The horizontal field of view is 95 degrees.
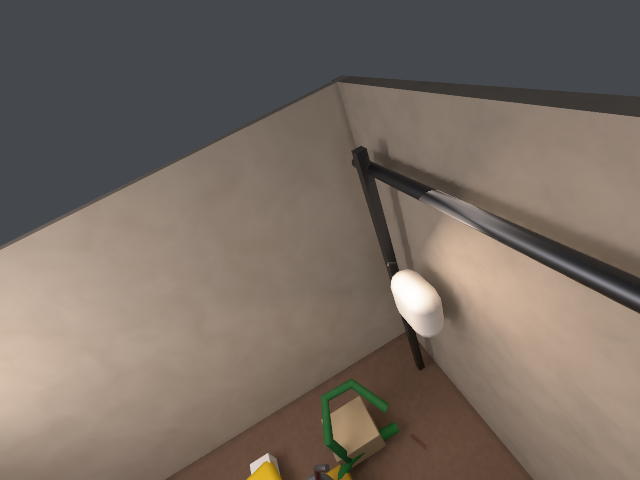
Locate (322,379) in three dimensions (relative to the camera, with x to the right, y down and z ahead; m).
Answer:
(0.026, 1.474, 3.079)

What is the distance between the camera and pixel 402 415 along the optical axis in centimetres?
262.6

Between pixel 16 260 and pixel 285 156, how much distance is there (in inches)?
60.29

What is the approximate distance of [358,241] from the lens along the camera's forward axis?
2325 millimetres

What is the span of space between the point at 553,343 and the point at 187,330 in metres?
2.146

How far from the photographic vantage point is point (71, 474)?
2420 mm

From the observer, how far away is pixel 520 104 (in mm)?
753

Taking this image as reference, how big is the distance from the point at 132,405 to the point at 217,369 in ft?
2.205

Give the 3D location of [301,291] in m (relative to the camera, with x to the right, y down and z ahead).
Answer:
(-0.150, 0.418, 2.363)

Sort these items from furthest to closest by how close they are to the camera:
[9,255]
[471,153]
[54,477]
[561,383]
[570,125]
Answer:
[54,477] > [9,255] > [561,383] > [471,153] > [570,125]

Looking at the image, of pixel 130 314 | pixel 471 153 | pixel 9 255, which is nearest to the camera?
pixel 471 153

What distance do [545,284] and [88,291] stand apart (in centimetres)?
228.3

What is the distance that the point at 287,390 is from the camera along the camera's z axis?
2.948 metres

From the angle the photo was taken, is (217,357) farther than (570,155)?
Yes

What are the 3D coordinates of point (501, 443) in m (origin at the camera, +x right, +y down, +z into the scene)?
(1.405, 1.575, 2.255)

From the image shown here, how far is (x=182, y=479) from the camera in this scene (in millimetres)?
2868

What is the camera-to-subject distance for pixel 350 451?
91.19 inches

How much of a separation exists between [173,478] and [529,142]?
155.28 inches

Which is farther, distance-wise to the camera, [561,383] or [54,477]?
[54,477]

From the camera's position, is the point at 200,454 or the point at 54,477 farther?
the point at 200,454

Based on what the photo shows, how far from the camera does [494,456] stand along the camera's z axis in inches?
87.17

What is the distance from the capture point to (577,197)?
0.741 m

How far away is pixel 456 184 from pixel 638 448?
3.566 ft
